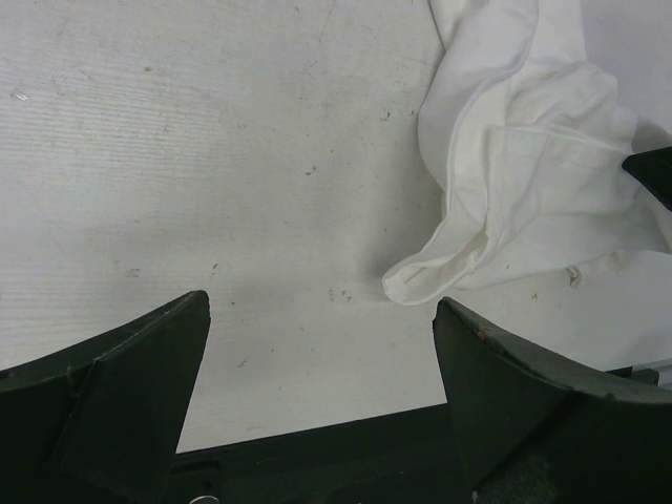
TCP to the white t-shirt near (525, 179) along tool axis (mm)	194
lateral gap to the white t-shirt near (525, 179) (mm)	right: 165
